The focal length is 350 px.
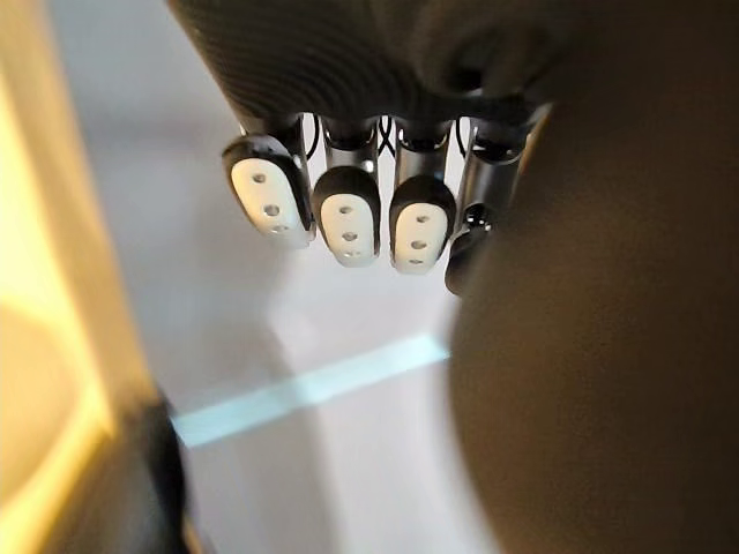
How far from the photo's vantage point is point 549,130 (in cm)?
5.8

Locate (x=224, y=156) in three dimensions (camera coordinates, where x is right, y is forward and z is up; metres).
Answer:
(-0.037, 0.080, 0.031)

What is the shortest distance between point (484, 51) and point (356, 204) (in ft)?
0.164

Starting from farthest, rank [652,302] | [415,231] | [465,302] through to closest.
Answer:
1. [415,231]
2. [465,302]
3. [652,302]

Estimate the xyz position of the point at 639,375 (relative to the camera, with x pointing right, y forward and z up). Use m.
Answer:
(0.034, 0.045, -0.011)

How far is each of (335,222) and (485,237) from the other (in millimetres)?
41

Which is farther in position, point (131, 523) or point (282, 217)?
point (282, 217)

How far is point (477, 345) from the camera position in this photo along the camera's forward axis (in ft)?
0.213

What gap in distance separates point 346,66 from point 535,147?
0.035 meters

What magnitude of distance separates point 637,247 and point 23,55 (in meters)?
0.342

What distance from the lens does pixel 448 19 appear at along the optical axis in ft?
0.152

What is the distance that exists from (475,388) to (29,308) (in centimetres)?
24.6

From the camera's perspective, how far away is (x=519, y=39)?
47 mm

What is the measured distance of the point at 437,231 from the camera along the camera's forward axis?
0.317 ft

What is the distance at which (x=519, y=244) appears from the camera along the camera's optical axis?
0.202ft

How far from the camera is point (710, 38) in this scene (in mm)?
41

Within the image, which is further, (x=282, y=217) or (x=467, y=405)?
(x=282, y=217)

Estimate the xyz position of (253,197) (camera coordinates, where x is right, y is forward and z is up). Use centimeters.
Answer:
(-3.4, 9.2, 2.4)

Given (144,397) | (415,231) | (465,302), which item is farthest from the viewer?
(144,397)

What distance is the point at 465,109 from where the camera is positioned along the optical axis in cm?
6.1

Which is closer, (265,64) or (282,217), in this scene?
(265,64)

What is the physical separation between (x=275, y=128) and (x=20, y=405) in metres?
0.209

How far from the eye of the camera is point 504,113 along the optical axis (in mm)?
62
